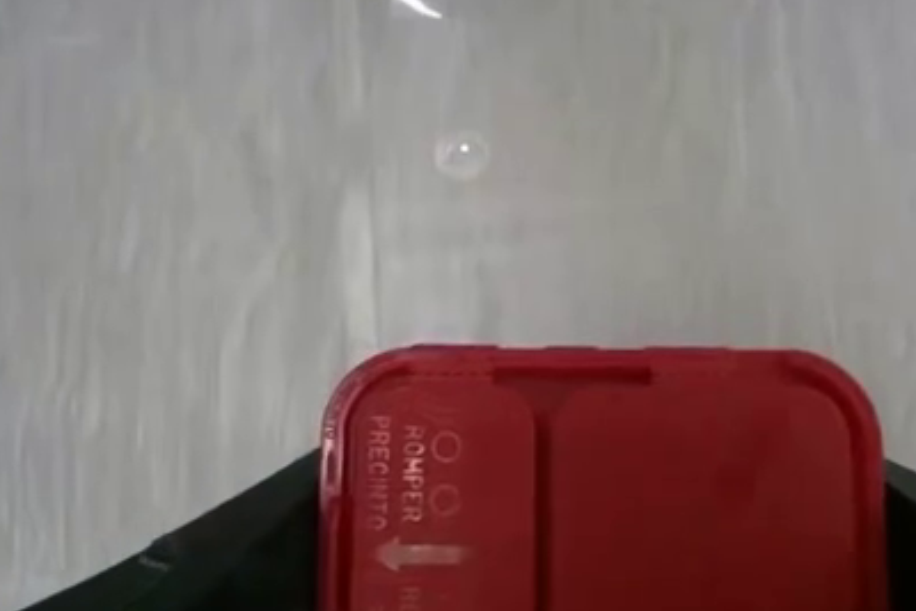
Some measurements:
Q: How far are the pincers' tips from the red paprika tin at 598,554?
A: 2.7 centimeters
